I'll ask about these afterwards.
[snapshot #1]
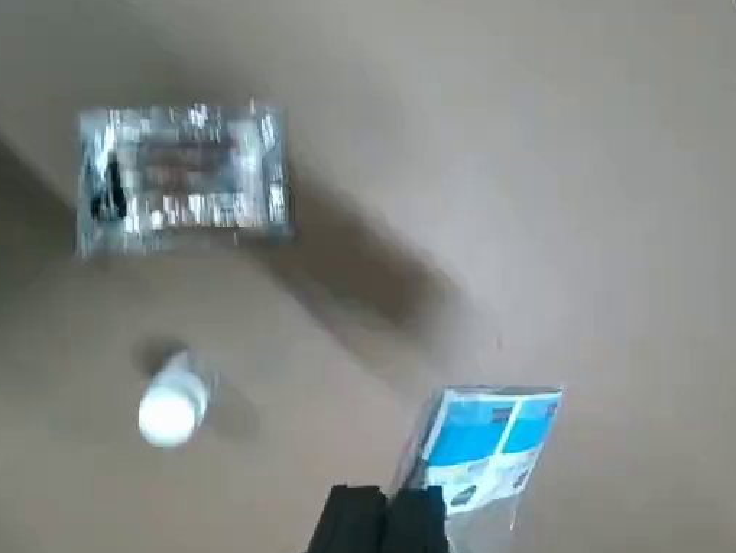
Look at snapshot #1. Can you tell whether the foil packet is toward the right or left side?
left
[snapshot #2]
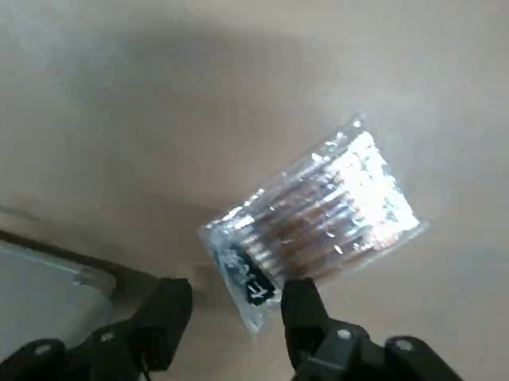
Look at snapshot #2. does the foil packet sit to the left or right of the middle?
right
